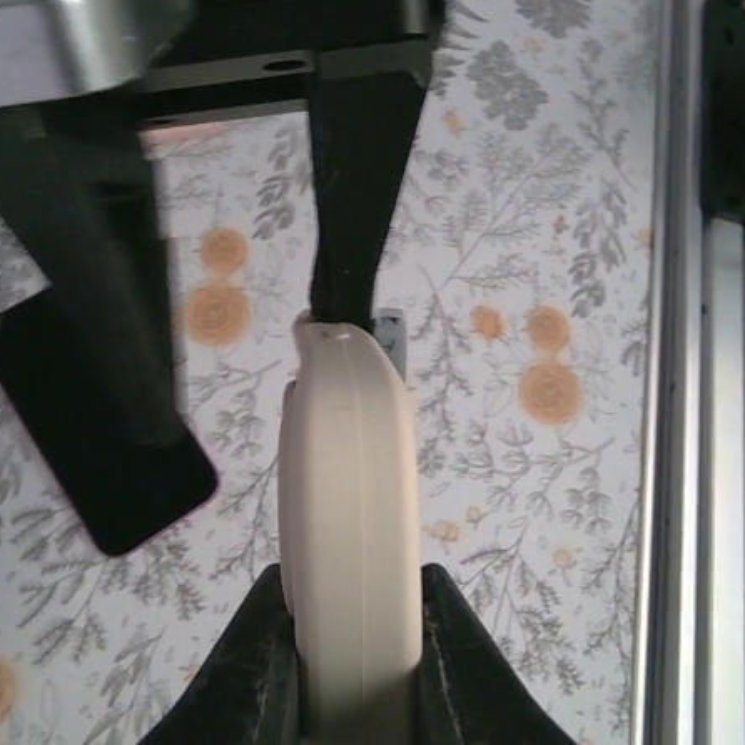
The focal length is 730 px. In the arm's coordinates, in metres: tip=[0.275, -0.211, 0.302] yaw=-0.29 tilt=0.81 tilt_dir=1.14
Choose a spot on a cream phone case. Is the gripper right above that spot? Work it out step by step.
Cream phone case: pixel (349, 496)
Where the gripper would land: (352, 603)
Gap right in the picture ~ -0.005 m
Gap up in the picture ~ 0.009 m
Picture right, in the arm's axes = (cos(yaw), sin(yaw)) = (cos(-0.29), sin(-0.29)) = (0.958, -0.286)
Picture up, in the arm's axes = (-sin(yaw), cos(yaw)) = (0.286, 0.958)
Move = gap right * picture right + gap up * picture up = -0.005 * (0.958, -0.286) + 0.009 * (0.286, 0.958) = (-0.002, 0.010) m
New position = tip + move = (0.275, -0.211) + (-0.002, 0.010) = (0.273, -0.201) m
Distance to move = sqrt((-0.002)**2 + 0.010**2) = 0.010 m
Lined up (within 0.02 m)? 0.010 < 0.02, so yes
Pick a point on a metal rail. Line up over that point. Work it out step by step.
Metal rail: pixel (697, 446)
Where the gripper would land: (352, 603)
Gap right in the picture ~ 0.255 m
Gap up in the picture ~ 0.094 m
Picture right, in the arm's axes = (cos(yaw), sin(yaw)) = (cos(-0.29), sin(-0.29)) = (0.958, -0.286)
Picture up, in the arm's axes = (-sin(yaw), cos(yaw)) = (0.286, 0.958)
Move = gap right * picture right + gap up * picture up = 0.255 * (0.958, -0.286) + 0.094 * (0.286, 0.958) = (0.271, 0.017) m
New position = tip + move = (0.275, -0.211) + (0.271, 0.017) = (0.546, -0.194) m
Distance to move = sqrt(0.271**2 + 0.017**2) = 0.272 m
Lined up before moving (within 0.02 m)? 0.272 >= 0.02, so no
